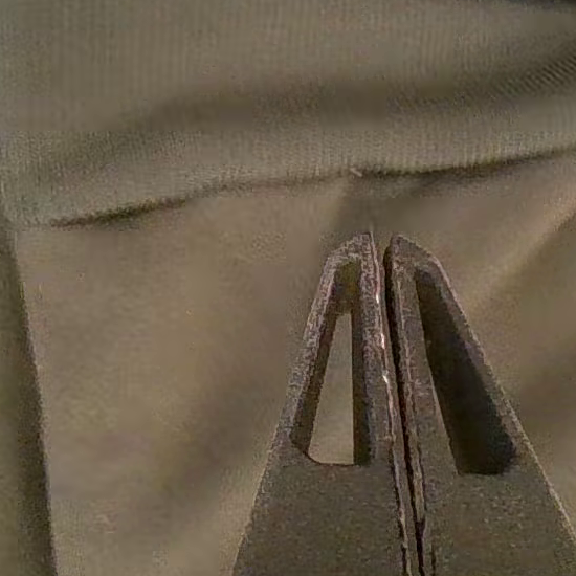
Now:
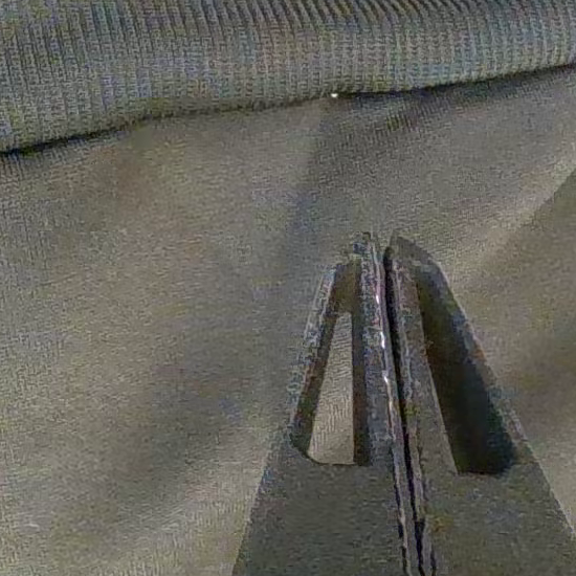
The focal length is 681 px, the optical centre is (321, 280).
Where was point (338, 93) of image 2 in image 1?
[360, 171]
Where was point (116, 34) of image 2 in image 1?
[191, 126]
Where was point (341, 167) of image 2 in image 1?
[359, 229]
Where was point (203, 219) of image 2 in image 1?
[248, 269]
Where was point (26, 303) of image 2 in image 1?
[108, 334]
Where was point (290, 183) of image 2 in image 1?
[318, 242]
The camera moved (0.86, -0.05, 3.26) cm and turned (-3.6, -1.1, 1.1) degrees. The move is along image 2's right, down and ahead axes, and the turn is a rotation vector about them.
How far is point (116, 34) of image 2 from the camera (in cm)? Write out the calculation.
Same point in image 1: (191, 126)
Lens distortion: small
Without the rotation = (191, 126) rotated by (3.6, 1.1, -1.1) degrees = (199, 83)
Parallax in x = 199 − 116 = 83 px
Pixels from centre = 199 − 321 = -122 px
Depth = (focal length × move right − pixels from centre × move ahead) / parallax = (681 × 0.86 − (-122) × 3.26) / 83 = (585.66 − (-397.72)) / 83 = 983.38 / 83 = 11.8 cm
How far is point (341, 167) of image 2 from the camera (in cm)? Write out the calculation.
Same point in image 1: (359, 229)
Lens distortion: small
Without the rotation = (359, 229) rotated by (3.6, 1.1, -1.1) degrees = (371, 185)
Parallax in x = 371 − 341 = 30 px
Pixels from centre = 371 − 321 = 50 px
Depth = (focal length × move right − pixels from centre × move ahead) / parallax = (681 × 0.86 − 50 × 3.26) / 30 = (585.66 − 163) / 30 = 422.66 / 30 = 14.1 cm
